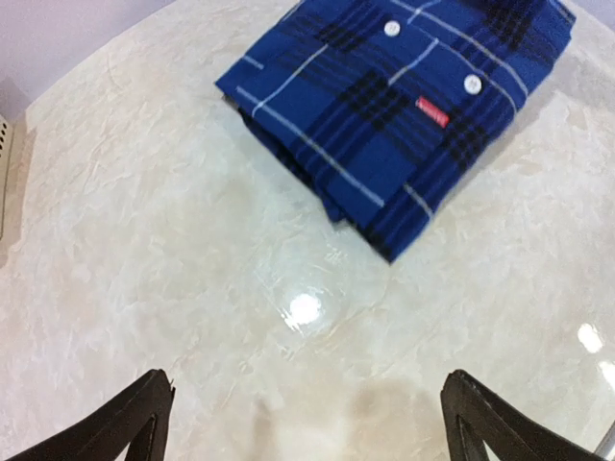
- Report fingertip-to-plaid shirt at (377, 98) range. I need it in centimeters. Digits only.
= 19.2
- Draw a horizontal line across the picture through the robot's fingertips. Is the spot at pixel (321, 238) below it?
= no
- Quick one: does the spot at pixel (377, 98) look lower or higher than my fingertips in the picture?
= higher
